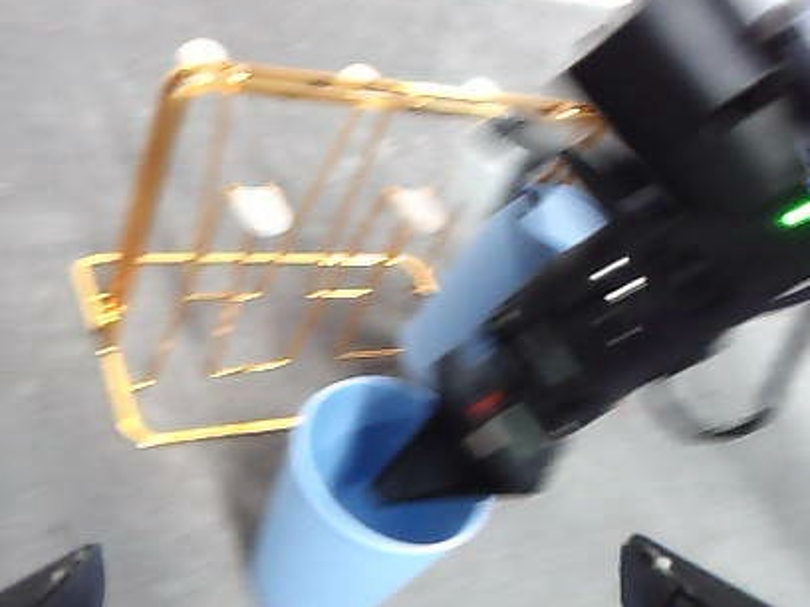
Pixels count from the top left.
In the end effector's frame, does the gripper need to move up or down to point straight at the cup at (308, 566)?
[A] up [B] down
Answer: B
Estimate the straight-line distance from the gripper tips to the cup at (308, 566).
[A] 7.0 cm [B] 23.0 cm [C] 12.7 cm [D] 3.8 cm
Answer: B
